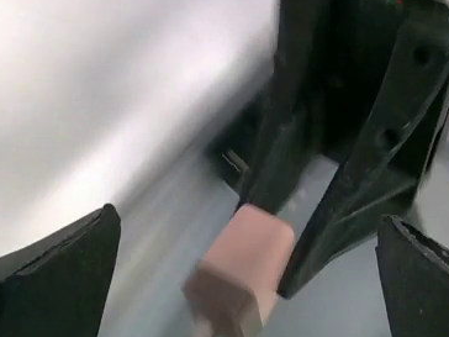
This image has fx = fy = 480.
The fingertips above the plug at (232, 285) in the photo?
yes
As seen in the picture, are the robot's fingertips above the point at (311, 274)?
yes
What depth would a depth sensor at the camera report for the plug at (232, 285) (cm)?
17
